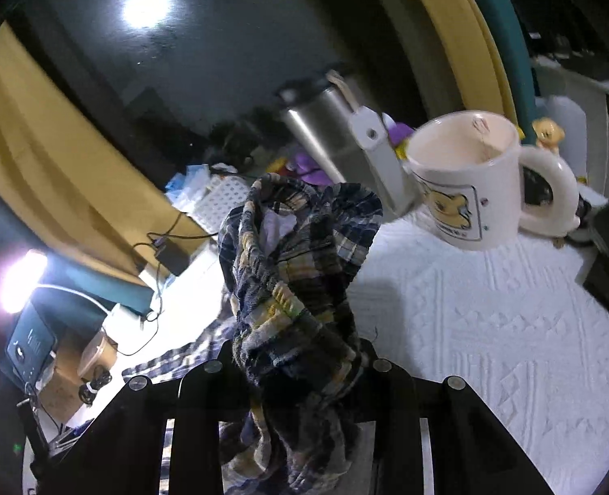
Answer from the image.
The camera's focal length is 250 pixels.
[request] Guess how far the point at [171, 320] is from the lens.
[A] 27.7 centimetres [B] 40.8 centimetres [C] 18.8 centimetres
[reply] B
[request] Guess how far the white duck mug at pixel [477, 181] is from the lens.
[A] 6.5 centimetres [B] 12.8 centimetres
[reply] B
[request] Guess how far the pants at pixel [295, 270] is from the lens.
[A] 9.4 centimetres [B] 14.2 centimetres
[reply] A
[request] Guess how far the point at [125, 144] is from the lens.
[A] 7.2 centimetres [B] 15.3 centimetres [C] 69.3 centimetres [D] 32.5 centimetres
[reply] D
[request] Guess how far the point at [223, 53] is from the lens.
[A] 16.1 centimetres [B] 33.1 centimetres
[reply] B
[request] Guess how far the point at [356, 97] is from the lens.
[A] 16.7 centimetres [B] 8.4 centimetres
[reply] A
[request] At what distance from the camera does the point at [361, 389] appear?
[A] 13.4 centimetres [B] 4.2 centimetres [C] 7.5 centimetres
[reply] C
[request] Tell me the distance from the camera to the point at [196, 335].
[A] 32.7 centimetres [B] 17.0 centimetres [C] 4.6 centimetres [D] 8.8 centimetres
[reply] A
